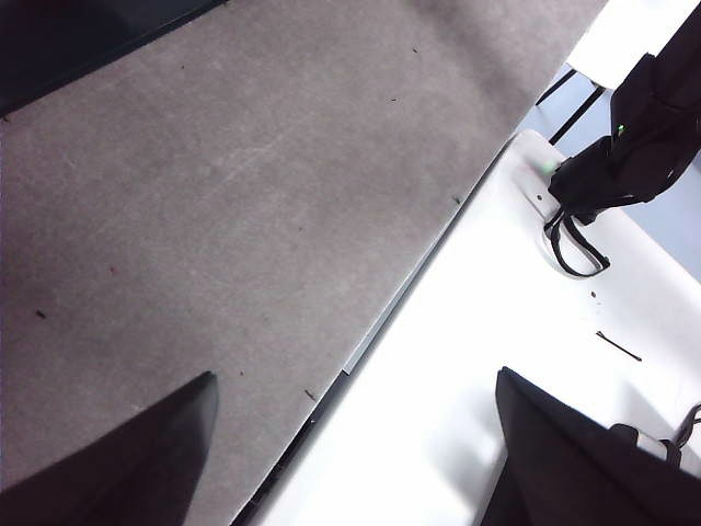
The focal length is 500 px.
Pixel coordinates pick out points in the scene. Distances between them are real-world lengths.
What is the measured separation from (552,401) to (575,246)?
422 mm

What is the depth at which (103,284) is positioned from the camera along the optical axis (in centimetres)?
28.6

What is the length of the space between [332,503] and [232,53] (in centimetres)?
32.9

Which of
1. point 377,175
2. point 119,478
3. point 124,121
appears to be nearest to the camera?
point 119,478

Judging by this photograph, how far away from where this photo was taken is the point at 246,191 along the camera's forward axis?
13.73 inches

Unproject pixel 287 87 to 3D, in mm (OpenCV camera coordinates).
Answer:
(-57, -141, 399)

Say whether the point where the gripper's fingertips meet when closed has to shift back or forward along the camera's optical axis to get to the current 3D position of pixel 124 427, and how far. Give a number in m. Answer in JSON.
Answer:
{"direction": "back", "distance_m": 0.031}

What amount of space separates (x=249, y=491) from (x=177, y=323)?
0.104m

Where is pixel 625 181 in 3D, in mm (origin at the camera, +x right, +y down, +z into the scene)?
(223, -69, 417)

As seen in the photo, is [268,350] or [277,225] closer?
[268,350]

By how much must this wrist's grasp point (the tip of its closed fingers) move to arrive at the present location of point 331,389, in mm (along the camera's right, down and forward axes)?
(-19, 55, 211)

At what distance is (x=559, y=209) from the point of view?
49.2cm

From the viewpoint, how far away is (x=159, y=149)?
0.331 m

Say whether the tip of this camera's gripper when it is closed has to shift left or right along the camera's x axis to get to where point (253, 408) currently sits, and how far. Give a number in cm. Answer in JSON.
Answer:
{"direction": "left", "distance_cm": 6.4}

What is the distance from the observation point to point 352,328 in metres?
0.348

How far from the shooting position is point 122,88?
0.334m

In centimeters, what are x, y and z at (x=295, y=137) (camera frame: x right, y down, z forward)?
(-4.9, -9.7, 38.4)

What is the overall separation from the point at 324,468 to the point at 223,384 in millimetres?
81

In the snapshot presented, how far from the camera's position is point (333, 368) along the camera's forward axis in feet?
1.085

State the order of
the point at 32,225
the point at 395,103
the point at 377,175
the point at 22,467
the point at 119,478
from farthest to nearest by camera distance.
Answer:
the point at 395,103 → the point at 377,175 → the point at 32,225 → the point at 22,467 → the point at 119,478

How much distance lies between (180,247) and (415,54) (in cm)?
30.8

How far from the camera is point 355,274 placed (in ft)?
1.197

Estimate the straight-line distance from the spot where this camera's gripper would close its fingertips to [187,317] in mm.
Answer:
206

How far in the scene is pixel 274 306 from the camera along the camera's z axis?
0.328 m

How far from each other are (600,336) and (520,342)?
9.8 centimetres

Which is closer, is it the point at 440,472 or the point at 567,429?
the point at 567,429

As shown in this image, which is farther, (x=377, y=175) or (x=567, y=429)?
(x=377, y=175)
